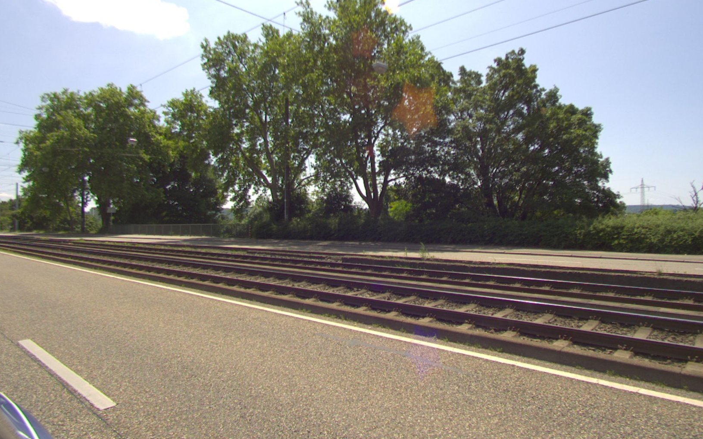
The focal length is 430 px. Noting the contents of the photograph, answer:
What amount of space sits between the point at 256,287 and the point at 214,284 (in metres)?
1.06

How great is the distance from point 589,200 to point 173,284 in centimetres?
1948

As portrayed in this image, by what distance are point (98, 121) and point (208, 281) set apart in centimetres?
5628

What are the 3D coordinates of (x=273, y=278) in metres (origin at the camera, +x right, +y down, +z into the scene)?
(-2.15, 1.59, 12.00)

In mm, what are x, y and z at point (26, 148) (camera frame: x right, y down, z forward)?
(-46307, -9856, 63208)

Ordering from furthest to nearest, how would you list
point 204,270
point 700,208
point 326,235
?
point 326,235 → point 700,208 → point 204,270

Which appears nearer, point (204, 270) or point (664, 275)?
point (664, 275)

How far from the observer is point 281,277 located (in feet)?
41.7

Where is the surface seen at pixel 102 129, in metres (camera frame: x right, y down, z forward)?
(-34.07, -12.07, 60.38)

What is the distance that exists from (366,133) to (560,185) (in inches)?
507

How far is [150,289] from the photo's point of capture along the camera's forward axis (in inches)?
417

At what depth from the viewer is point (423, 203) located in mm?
26149

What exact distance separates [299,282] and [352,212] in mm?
23957

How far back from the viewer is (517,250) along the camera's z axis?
71.9ft

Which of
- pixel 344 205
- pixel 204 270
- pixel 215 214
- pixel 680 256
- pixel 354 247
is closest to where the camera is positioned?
pixel 204 270

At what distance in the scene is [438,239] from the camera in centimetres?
2483

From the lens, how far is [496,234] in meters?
22.6

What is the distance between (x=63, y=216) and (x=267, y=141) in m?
58.8

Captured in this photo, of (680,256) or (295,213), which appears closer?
(680,256)

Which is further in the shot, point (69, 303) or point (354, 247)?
point (354, 247)

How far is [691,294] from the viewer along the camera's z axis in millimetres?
8550

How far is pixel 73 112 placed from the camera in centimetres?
6159

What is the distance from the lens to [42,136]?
59225mm
